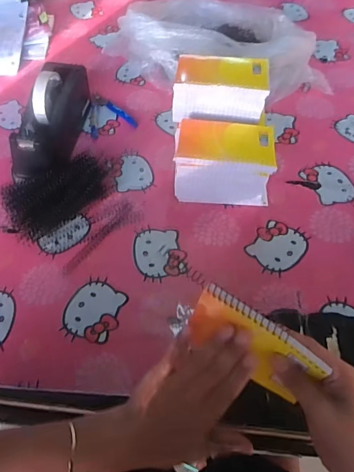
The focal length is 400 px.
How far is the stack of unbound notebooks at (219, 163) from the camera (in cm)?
59.5
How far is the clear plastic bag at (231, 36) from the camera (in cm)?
77.8
